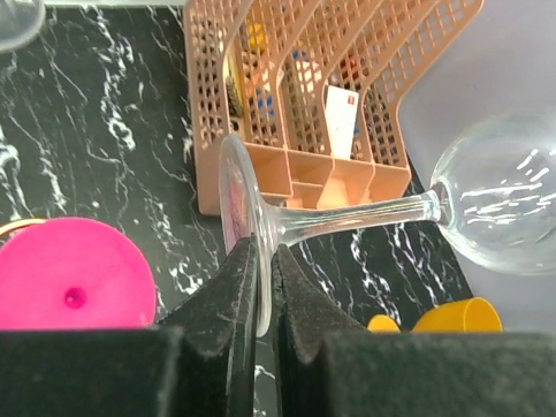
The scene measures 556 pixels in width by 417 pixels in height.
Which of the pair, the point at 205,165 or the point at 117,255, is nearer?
the point at 117,255

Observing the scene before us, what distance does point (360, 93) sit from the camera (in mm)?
685

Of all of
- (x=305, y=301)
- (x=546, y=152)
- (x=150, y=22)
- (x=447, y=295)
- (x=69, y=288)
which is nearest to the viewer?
(x=305, y=301)

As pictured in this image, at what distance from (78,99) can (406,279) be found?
0.57m

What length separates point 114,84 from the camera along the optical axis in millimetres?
554

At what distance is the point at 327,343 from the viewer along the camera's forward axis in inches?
1.34

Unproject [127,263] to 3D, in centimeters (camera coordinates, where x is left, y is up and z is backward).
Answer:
(7.3, -2.7, -21.9)

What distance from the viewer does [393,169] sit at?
69.5 cm

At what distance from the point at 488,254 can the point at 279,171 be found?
0.41 metres

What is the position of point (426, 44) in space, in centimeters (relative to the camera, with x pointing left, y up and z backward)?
(-22.8, 25.2, -68.6)

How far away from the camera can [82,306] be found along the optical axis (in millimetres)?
203

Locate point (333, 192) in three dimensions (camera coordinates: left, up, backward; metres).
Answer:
(-0.084, 0.024, -0.688)

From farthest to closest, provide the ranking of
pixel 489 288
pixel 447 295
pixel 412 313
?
pixel 489 288, pixel 447 295, pixel 412 313

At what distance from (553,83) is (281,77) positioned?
0.44m

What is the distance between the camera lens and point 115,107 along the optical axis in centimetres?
54.6

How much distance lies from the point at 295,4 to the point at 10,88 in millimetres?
352

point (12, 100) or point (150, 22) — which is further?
point (150, 22)

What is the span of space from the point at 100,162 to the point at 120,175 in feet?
0.09

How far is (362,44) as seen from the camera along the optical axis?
2.283 feet

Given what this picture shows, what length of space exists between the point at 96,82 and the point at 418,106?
23.91 inches

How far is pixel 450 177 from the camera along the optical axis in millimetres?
169

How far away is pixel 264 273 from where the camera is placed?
12.2 cm

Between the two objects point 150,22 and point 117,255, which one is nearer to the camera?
point 117,255
